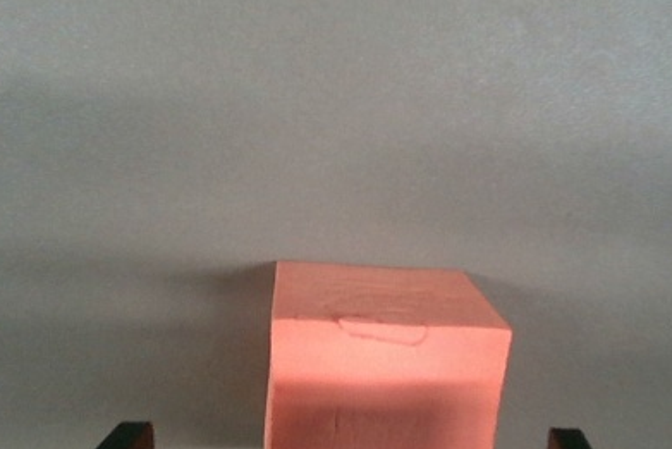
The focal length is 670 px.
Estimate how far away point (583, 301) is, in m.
0.230
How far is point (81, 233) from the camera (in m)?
0.206
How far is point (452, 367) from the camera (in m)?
0.169
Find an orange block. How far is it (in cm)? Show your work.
Pixel: (385, 356)
Edges: (268, 395), (496, 410)
Size in pixels = √((496 − 268)² + (410 − 395)²) = 228 px
Real size ≈ 5.8 cm
Distance = focal length × real size / size in pixels = 670 × 5.8 / 228 = 17.0 cm
